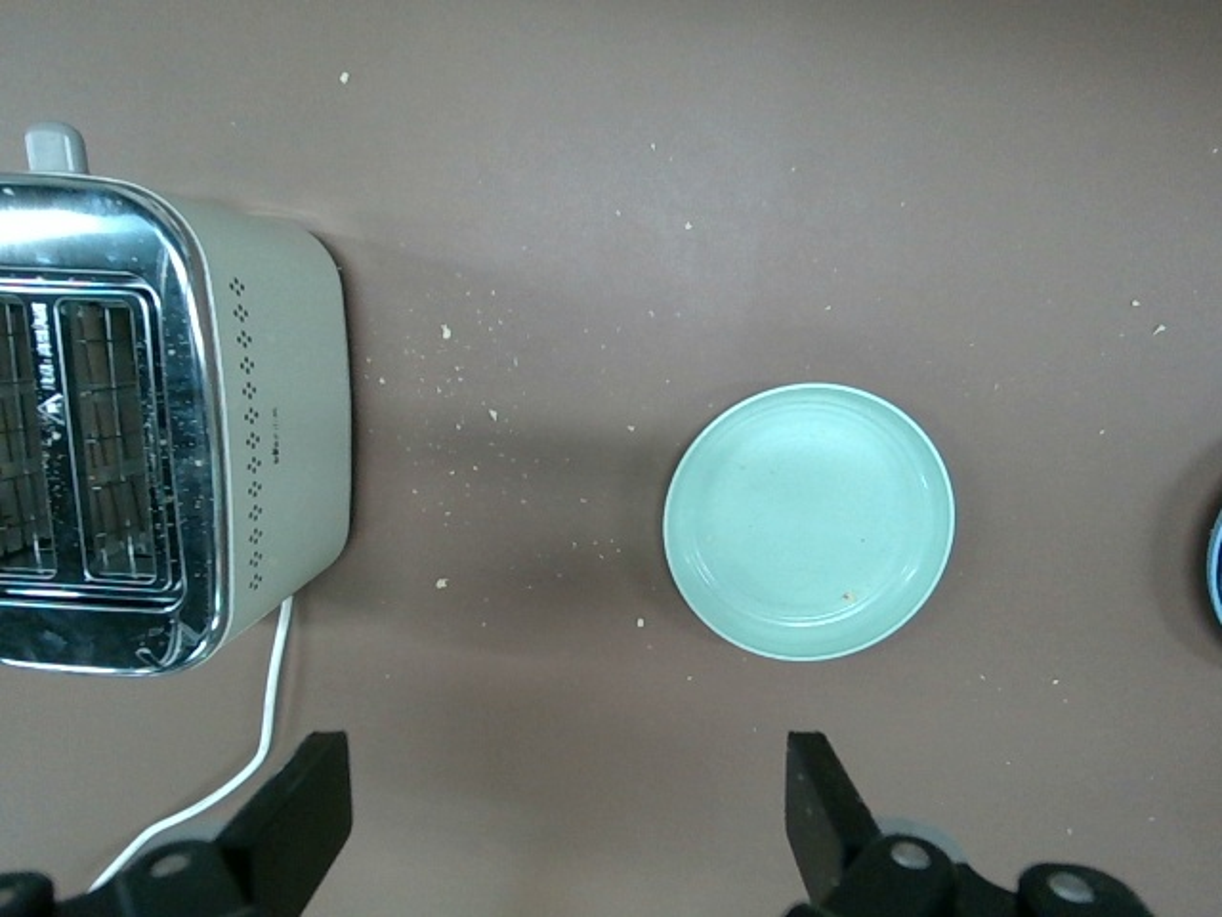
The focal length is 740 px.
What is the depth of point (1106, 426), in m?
0.511
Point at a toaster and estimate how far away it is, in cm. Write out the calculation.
Position in the image: (176, 400)
Endpoints: (175, 197), (175, 669)
Span in pixels = 669 − 197 = 472 px
Real span ≈ 23.4 cm
Distance = focal length × real span / span in pixels = 740 × 23.4 / 472 = 36.7 cm
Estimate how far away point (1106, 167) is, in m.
0.477
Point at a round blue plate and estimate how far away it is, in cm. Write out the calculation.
Position in the image: (808, 524)
Endpoints: (707, 624), (910, 421)
Span in pixels = √((910 − 707)² + (624 − 421)²) = 287 px
Real span ≈ 19.8 cm
Distance = focal length × real span / span in pixels = 740 × 19.8 / 287 = 51.1 cm
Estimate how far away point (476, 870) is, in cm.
60.7
